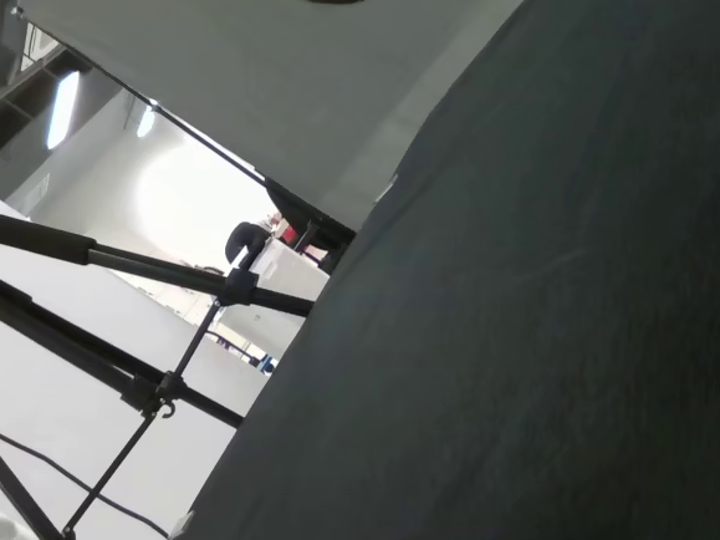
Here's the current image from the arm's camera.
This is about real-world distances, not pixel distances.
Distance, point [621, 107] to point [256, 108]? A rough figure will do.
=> about 1.9 metres
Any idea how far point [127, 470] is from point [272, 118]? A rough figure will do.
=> about 1.2 metres
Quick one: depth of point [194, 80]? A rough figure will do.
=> about 2.1 metres
